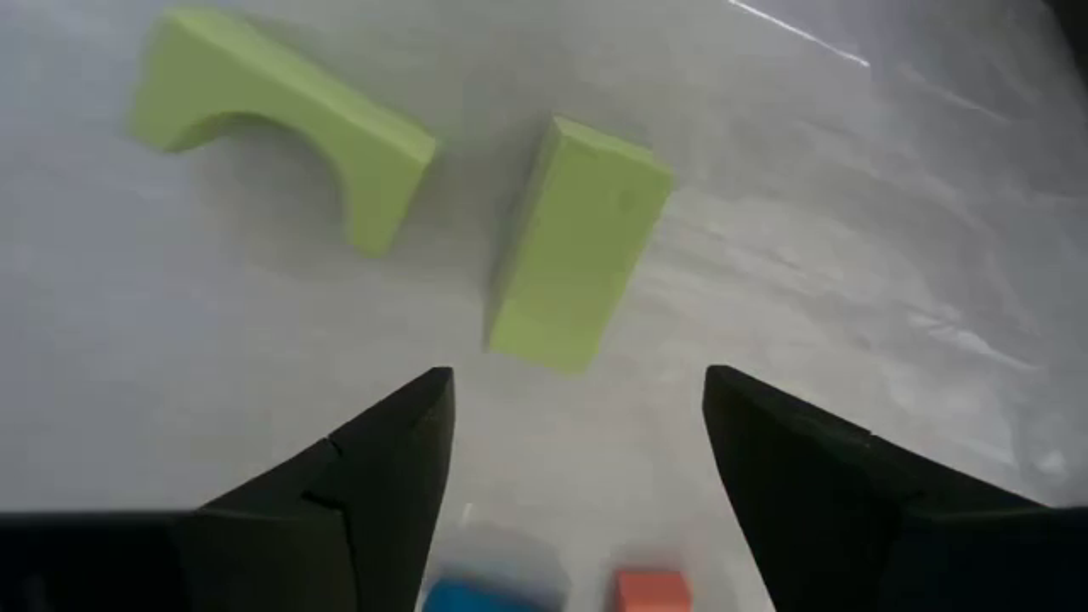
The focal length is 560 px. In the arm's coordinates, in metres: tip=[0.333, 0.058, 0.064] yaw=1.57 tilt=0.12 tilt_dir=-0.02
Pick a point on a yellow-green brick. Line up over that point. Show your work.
Yellow-green brick: at (575, 242)
Where the gripper would land: (580, 299)
Offset right in the image ≈ -0.002 m
Offset up in the image ≈ 0.017 m
Image right, in the arm's axes = (cos(yaw), sin(yaw)) = (cos(1.57), sin(1.57)) = (0.001, 1.000)
Image up, in the arm's axes = (-sin(yaw), cos(yaw)) = (-1.000, 0.001)
Move = offset right × image right + offset up × image up = -0.002 × (0.001, 1.000) + 0.017 × (-1.000, 0.001) = (-0.017, -0.002) m
New position = tip + move = (0.333, 0.058) + (-0.017, -0.002) = (0.316, 0.056) m
Distance to move = √((-0.017)² + (-0.002)²) = 0.017 m
Lined up before moving (within 0.02 m)? 0.017 < 0.02, so yes
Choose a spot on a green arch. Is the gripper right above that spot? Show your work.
Green arch: at (283, 116)
Where the gripper would land: (580, 299)
Offset right in the image ≈ -0.068 m
Offset up in the image ≈ 0.048 m
Image right, in the arm's axes = (cos(yaw), sin(yaw)) = (cos(1.57), sin(1.57)) = (0.001, 1.000)
Image up, in the arm's axes = (-sin(yaw), cos(yaw)) = (-1.000, 0.001)
Move = offset right × image right + offset up × image up = -0.068 × (0.001, 1.000) + 0.048 × (-1.000, 0.001) = (-0.048, -0.068) m
New position = tip + move = (0.333, 0.058) + (-0.048, -0.068) = (0.285, -0.010) m
Distance to move = √((-0.048)² + (-0.068)²) = 0.083 m
Lined up (within 0.02 m)? 0.083 ≥ 0.02, so no
